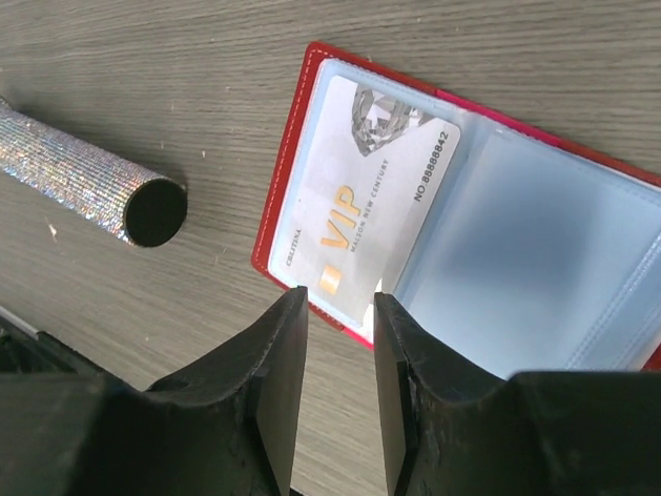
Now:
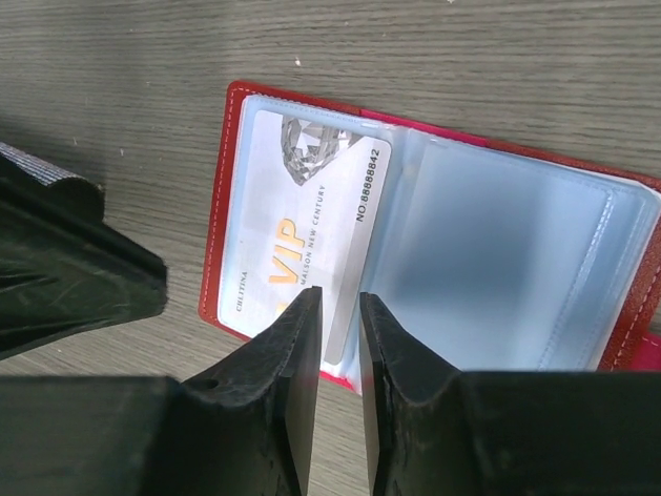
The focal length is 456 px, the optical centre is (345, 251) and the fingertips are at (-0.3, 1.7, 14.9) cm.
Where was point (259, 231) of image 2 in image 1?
[318, 194]
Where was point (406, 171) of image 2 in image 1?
[469, 159]
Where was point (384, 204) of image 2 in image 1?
[444, 188]
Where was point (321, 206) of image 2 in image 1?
[381, 179]
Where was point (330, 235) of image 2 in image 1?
[386, 209]
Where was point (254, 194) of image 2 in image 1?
[319, 158]
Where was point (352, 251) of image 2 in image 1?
[405, 227]
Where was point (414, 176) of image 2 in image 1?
[474, 163]
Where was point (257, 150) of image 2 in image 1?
[328, 115]
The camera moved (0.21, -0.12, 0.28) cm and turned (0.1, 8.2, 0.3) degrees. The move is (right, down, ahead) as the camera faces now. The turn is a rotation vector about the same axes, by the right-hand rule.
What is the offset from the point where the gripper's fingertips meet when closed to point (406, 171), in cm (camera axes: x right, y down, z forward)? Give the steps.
Same point in image 1: (469, 159)
Lens distortion: small
Corrected for the turn = (469, 159) rotated by (-0.1, -8.2, -0.3) degrees = (401, 162)
Disparity in y = 162 - 171 = -9 px, too small to triangulate
Estimated depth ~ 14.8 cm
Right of the camera = (x - centre x) * depth / focal length = (406 - 345) * 14.8 / 456 = 2.0 cm
Down from the camera = (y - centre y) * depth / focal length = (171 - 251) * 14.8 / 456 = -2.6 cm
From the fingertips = (right, down, depth) - fingertips = (2.0, -2.6, 14.8) - (-0.3, 1.7, 14.9) = (2.3, -4.3, -0.1) cm
Would closing now pinch that exact spot? no
